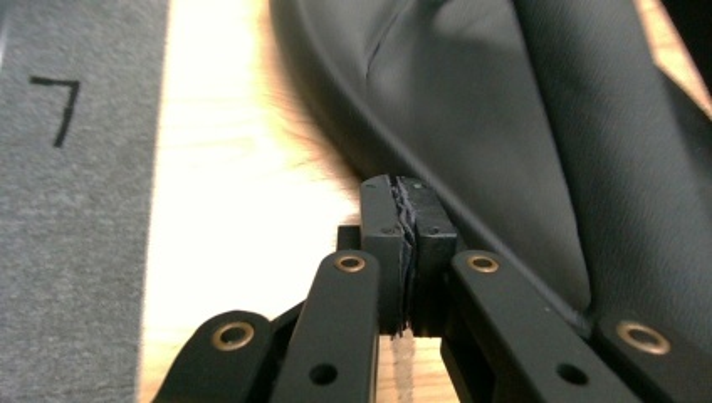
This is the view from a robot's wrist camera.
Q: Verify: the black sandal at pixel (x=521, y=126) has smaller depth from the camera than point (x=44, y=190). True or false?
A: True
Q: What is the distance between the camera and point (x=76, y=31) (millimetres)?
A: 839 mm
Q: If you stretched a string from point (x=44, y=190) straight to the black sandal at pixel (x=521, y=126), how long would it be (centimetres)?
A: 90.3 cm
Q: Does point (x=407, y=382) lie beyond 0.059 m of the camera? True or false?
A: True
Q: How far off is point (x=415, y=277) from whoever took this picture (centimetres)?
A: 8.0 cm
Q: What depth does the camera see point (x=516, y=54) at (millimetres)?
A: 147 mm
